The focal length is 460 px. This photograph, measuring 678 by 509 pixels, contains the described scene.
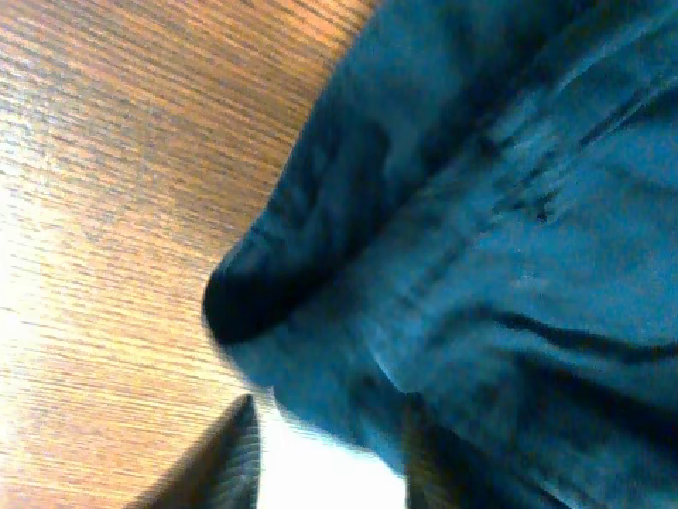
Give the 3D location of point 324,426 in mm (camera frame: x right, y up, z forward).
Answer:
(-5, -58, 154)

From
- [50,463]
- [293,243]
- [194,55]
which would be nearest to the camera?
[194,55]

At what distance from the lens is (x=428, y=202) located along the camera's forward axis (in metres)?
0.12

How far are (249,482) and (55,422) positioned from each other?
0.09 m

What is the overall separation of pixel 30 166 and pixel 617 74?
0.472ft

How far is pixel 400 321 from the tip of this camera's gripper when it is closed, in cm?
5.0

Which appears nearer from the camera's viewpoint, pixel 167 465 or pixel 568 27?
pixel 568 27

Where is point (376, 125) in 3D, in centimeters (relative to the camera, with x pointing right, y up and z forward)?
(0.9, 3.1, 11.2)

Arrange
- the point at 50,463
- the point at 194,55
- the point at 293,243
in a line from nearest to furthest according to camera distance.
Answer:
the point at 194,55
the point at 293,243
the point at 50,463

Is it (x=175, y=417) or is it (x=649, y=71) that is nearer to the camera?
(x=649, y=71)

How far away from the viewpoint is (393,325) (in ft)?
0.46

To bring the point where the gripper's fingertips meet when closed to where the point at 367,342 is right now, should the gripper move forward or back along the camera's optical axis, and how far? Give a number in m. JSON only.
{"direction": "forward", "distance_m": 0.046}

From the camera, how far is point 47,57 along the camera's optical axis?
0.310 feet

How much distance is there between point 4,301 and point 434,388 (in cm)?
12.9

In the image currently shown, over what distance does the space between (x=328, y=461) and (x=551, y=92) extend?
13.9 centimetres

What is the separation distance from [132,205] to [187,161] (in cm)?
1.8

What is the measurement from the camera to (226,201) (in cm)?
11.6

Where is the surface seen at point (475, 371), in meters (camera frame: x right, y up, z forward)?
(0.045, -0.039, 0.153)

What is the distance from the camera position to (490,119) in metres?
0.12

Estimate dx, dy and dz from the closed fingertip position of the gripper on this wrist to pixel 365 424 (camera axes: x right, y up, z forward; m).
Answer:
(0.010, -0.024, 0.060)

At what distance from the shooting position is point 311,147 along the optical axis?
112mm

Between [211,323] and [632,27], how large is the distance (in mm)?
133

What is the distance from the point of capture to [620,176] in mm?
127

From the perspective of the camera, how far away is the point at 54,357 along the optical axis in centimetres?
12.9

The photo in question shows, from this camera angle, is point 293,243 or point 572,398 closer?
point 293,243

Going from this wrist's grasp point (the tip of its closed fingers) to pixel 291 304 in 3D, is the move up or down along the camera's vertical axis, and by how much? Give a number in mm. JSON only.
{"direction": "up", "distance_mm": 20}

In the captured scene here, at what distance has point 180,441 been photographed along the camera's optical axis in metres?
0.15
